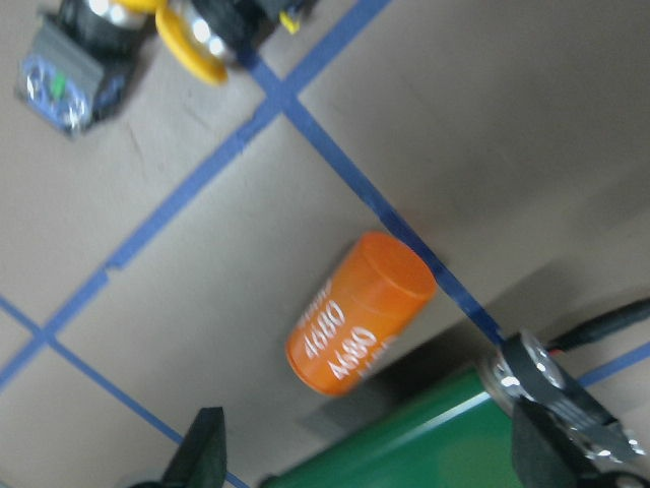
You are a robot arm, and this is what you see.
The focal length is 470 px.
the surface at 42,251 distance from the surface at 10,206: 1.2 inches
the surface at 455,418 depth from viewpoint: 8.5 inches
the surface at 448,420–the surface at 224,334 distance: 5.9 inches
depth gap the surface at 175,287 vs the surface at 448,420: 2.9 inches
